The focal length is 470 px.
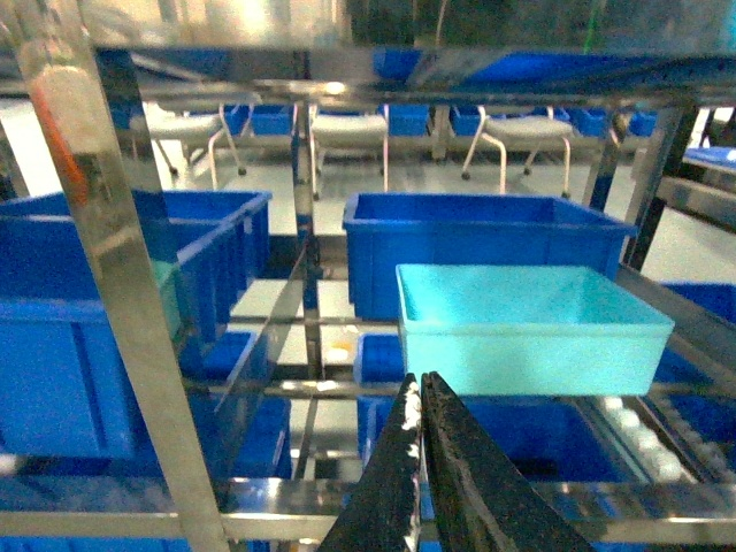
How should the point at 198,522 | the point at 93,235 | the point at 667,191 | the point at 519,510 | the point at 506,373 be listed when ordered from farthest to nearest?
the point at 667,191, the point at 506,373, the point at 198,522, the point at 93,235, the point at 519,510

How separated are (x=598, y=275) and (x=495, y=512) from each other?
28.94 inches

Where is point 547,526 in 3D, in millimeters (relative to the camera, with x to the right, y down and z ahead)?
(23, 32, 62)

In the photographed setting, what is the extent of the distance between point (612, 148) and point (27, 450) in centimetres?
108.8

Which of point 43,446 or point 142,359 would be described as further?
point 43,446

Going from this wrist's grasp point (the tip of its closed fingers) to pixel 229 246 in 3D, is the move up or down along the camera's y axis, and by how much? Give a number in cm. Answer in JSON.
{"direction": "up", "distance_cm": 8.8}

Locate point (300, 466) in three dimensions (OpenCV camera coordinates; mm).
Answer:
(-173, 402, 1039)

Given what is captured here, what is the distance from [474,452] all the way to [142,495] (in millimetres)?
444

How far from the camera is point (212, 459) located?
0.377m

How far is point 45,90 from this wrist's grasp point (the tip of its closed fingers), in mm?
235

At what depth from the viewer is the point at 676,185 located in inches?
36.14

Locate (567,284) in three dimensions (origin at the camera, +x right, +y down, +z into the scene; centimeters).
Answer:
(31.1, -0.4, 76.4)

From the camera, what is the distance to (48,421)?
0.423 m

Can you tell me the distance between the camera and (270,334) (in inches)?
26.52

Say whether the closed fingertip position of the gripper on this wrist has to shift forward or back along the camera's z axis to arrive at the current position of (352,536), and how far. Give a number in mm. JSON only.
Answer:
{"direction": "back", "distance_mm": 41}

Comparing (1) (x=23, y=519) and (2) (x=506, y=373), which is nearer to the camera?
(1) (x=23, y=519)

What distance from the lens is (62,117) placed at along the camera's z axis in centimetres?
22.5

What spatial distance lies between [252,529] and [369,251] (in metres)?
0.441

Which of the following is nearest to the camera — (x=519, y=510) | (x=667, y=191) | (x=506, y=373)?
(x=519, y=510)

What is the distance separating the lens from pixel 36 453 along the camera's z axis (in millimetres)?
439

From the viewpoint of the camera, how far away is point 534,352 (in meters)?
0.554

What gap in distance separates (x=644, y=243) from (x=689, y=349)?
1.249 ft

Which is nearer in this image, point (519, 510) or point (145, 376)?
point (519, 510)

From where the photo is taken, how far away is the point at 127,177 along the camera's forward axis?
0.243 meters

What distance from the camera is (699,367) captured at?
27.16 inches

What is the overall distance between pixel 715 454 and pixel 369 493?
1.102 metres

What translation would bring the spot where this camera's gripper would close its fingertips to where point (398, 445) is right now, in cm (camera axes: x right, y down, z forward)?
(-0.5, 0.3, -2.6)
